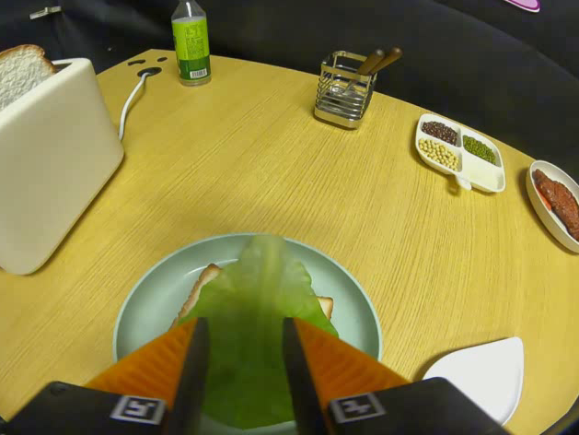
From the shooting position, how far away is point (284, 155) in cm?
38.4

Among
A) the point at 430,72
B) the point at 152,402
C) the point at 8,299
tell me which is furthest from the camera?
the point at 430,72

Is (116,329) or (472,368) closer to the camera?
(116,329)

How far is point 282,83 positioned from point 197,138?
0.255m

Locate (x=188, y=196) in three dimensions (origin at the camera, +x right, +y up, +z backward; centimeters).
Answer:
(-11.2, 2.6, -32.1)

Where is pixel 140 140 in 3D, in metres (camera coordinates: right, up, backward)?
(-0.214, 0.127, -0.385)

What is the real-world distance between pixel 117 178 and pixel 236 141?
0.554 feet

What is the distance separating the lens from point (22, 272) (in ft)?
0.693

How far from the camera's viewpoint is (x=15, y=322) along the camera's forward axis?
0.613 feet

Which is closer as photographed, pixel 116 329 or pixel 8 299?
pixel 116 329

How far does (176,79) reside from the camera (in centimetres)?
52.8

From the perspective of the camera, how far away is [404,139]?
0.438 meters

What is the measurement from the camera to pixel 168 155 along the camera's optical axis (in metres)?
0.367

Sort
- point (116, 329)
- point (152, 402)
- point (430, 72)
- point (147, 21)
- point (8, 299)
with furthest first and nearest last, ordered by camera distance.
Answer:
point (147, 21) > point (430, 72) > point (8, 299) > point (116, 329) > point (152, 402)

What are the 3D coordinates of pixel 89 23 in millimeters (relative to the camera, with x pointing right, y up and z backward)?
(-587, 684, -579)

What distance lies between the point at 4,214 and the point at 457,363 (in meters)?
0.424

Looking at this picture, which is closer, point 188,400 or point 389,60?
point 188,400

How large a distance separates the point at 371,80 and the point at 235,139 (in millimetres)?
218

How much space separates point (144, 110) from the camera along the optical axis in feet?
1.454

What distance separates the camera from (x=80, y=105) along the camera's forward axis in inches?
8.78

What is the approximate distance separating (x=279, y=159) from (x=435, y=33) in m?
0.434

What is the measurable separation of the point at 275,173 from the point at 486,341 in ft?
1.060

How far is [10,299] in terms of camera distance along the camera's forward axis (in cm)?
20.1
